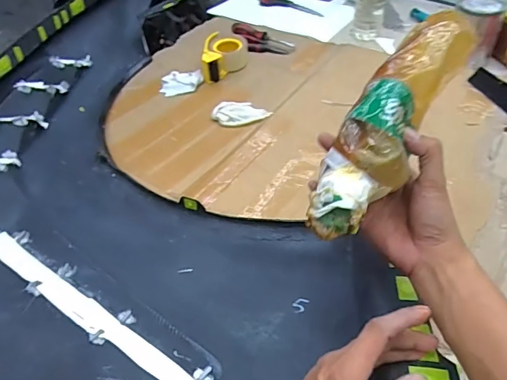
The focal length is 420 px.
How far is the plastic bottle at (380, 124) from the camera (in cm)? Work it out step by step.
Endpoints: (446, 10), (330, 238)
True size ≈ 23.8 cm
Apparent size = sqrt((446 - 330)^2 + (238 - 10)^2) = 256 px
Distance from the camera = focal length * true size / apparent size = 420 * 23.8 / 256 = 39.0 cm
